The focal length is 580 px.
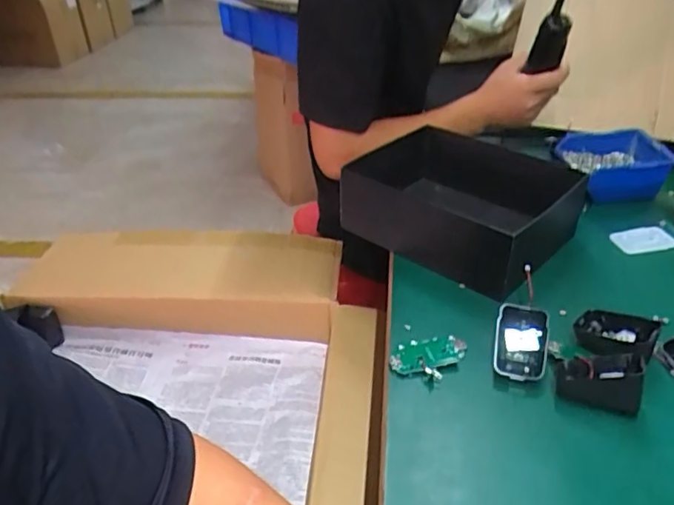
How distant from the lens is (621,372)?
0.474m

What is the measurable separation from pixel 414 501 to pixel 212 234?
1.932 feet

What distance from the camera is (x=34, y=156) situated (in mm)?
1947

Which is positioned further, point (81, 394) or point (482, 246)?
point (482, 246)

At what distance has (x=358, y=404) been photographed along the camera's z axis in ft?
2.117

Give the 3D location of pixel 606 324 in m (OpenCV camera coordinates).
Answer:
(0.255, 0.068, 0.547)

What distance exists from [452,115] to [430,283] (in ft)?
1.003

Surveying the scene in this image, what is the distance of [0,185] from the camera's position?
1921mm

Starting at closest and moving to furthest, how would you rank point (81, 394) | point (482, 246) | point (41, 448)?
point (41, 448) → point (81, 394) → point (482, 246)

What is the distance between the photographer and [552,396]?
0.503 metres

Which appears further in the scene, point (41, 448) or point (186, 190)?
point (186, 190)

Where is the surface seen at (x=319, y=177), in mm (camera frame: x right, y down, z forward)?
(-28, -119, 913)

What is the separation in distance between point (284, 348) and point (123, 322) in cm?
25.1

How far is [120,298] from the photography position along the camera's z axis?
0.842 metres

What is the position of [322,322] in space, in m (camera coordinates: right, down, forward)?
(-0.020, 0.096, 0.790)

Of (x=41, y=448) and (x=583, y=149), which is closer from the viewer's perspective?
(x=41, y=448)

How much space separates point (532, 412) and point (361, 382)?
21.5cm

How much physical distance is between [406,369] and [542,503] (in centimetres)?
15.5

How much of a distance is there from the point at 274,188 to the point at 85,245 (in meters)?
1.012

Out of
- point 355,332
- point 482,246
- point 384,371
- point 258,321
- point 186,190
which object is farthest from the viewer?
point 186,190

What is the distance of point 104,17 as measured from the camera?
95.09 inches

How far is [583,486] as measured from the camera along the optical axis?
435 mm

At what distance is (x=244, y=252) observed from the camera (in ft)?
2.909
